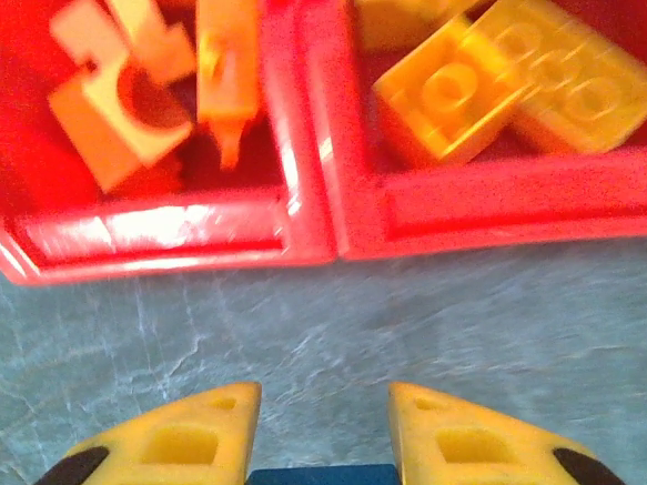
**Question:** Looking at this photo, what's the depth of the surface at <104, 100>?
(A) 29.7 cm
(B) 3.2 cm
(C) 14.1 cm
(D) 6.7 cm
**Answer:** (C) 14.1 cm

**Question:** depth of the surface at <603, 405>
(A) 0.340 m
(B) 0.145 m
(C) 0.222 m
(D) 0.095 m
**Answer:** (B) 0.145 m

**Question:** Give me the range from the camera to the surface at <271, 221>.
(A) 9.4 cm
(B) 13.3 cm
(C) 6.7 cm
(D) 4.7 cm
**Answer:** (B) 13.3 cm

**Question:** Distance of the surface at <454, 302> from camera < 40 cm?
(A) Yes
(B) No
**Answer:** (A) Yes

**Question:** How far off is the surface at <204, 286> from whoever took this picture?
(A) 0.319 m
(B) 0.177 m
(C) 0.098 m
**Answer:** (B) 0.177 m

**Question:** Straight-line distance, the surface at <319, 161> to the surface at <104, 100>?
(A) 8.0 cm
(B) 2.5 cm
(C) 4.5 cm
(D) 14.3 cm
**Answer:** (A) 8.0 cm

